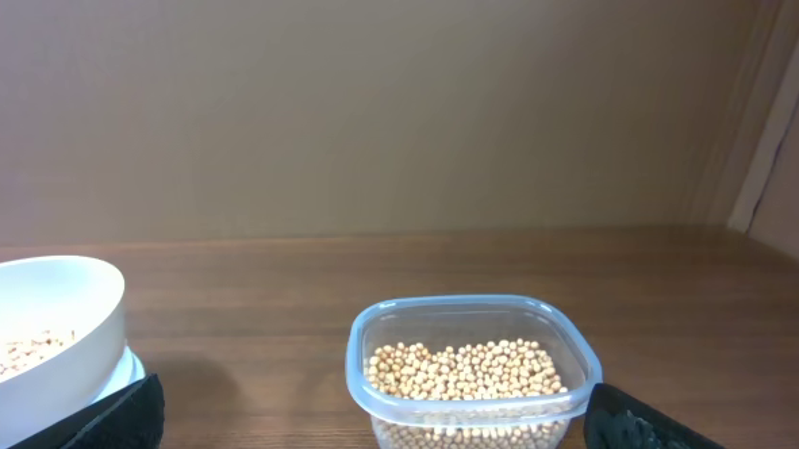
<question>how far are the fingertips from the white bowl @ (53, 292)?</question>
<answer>372mm</answer>
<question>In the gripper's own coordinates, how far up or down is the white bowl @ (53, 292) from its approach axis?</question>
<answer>114mm down</answer>
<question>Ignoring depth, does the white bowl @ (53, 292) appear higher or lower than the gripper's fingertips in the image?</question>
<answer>higher</answer>
